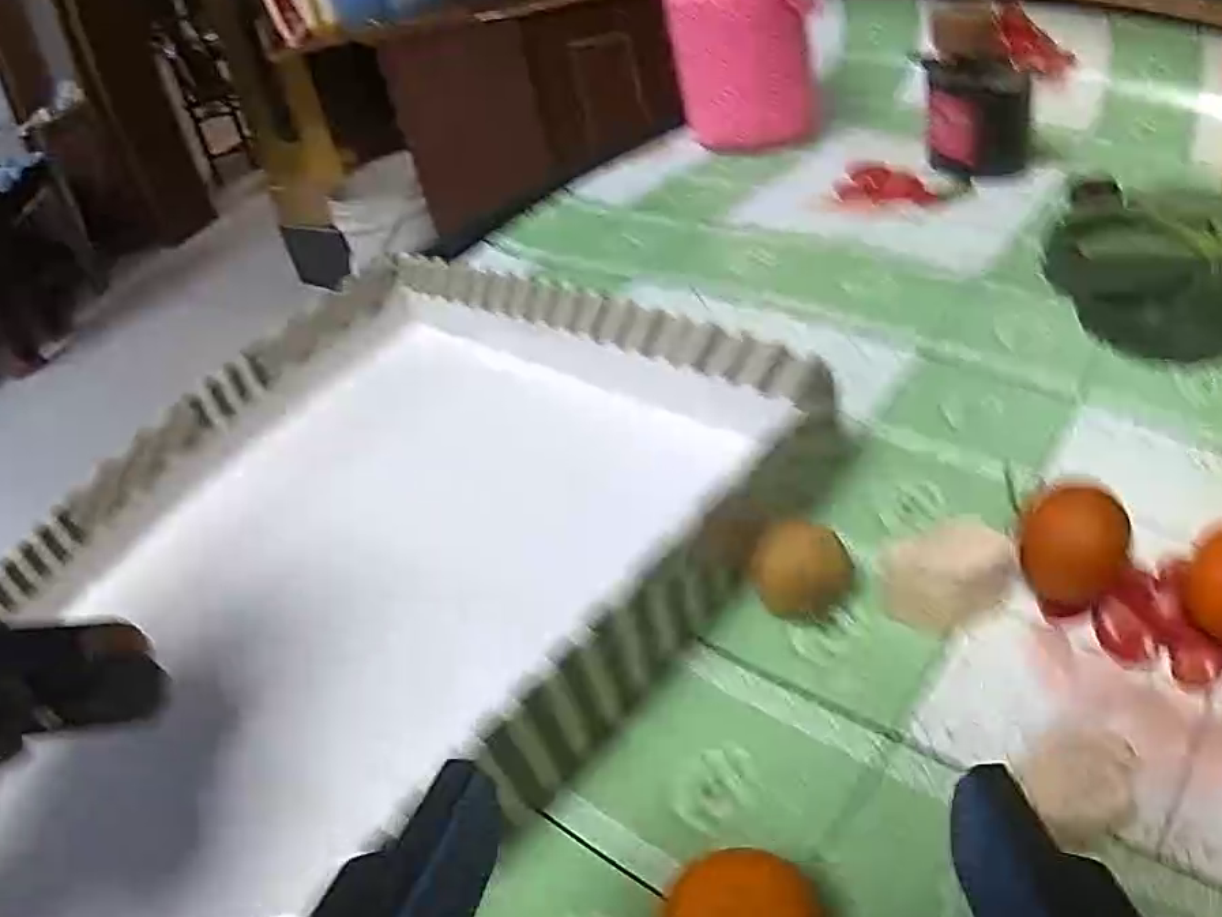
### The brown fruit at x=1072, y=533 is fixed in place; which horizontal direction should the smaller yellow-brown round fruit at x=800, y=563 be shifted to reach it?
Right.

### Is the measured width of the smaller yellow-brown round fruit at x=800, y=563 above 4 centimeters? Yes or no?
No.

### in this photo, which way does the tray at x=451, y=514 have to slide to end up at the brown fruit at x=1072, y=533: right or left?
Right.

